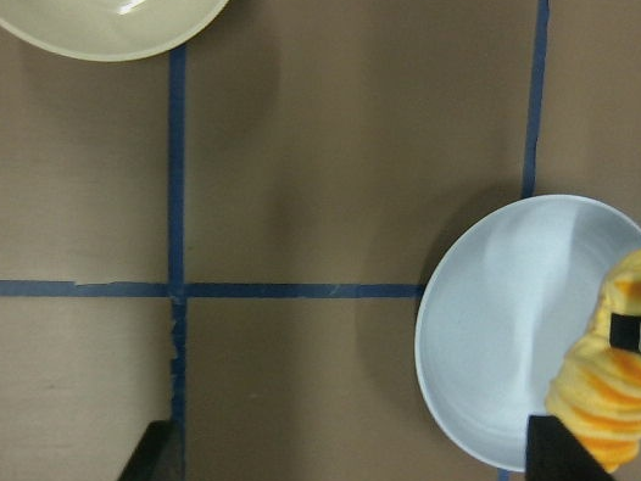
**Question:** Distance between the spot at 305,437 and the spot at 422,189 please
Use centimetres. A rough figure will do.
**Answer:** 19

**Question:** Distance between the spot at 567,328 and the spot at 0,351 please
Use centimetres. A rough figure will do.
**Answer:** 39

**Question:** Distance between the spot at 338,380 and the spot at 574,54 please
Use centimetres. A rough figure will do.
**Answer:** 29

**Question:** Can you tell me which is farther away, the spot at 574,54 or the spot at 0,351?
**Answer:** spot at 574,54

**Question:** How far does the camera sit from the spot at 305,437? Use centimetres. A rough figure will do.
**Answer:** 40

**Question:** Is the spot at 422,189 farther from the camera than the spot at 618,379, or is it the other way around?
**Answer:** spot at 422,189

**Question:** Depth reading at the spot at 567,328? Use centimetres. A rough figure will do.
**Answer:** 43

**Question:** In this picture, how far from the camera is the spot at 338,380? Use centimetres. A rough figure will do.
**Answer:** 40

